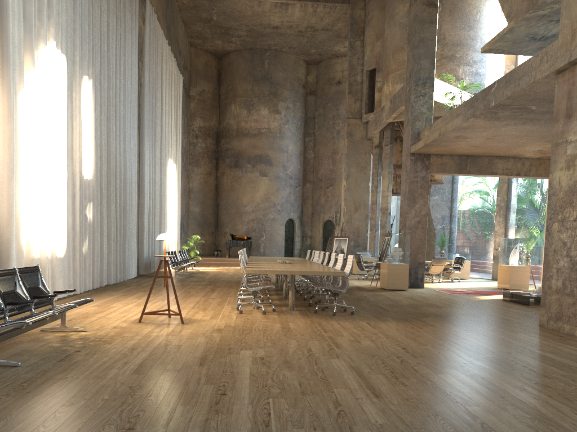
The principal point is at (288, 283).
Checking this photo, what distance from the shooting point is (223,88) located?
90.8 feet

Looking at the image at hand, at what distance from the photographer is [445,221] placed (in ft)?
68.4

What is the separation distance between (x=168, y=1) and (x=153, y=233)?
10072 mm

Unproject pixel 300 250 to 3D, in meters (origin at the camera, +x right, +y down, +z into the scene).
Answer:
(0.71, -1.90, 29.18)

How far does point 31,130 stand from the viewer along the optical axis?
297 inches

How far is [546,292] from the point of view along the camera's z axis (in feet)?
25.0

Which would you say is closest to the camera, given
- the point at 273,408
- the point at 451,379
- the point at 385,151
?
the point at 273,408

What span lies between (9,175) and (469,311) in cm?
805

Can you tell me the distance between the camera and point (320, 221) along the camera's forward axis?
28.6 metres

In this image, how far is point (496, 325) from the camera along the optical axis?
7706 millimetres

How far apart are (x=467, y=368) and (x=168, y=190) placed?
55.0 feet

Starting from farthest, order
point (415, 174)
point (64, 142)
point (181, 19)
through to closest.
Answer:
point (181, 19) → point (415, 174) → point (64, 142)

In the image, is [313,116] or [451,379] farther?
[313,116]

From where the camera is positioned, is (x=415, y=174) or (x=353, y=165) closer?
(x=415, y=174)

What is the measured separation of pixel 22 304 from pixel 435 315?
646 cm

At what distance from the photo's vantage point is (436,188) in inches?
815

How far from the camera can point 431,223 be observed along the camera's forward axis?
2100cm

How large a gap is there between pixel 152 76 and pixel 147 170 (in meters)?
3.13

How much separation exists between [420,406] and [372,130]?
17.8 metres

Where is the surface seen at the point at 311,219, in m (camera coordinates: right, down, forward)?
(1.39, -3.75, 29.37)

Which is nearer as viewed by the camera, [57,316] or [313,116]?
[57,316]

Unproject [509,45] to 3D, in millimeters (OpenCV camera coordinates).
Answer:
(5382, -5792, 12081)

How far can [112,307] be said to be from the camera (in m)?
8.56
